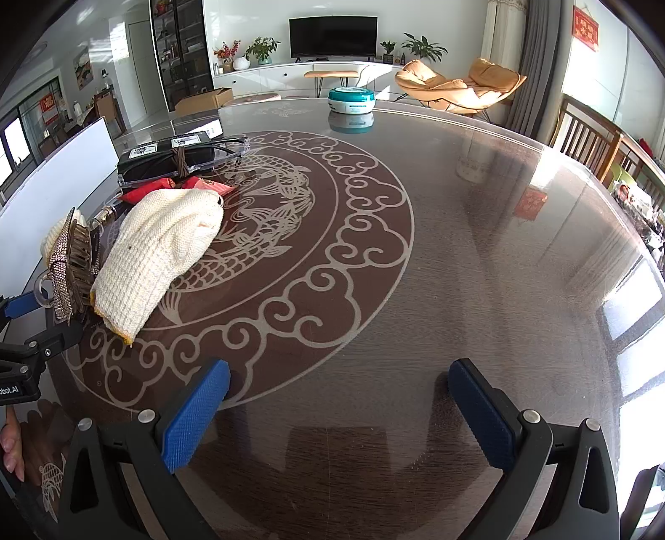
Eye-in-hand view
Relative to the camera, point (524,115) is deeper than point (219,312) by 55.3 inches.
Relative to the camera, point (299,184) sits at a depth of 8.4 inches.
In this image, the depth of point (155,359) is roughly 4.5 inches.
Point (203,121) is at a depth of 15.5 inches.
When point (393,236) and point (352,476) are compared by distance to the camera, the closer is point (352,476).
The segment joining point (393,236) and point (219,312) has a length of 4.7 inches.
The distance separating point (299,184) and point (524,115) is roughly 101.4 inches.
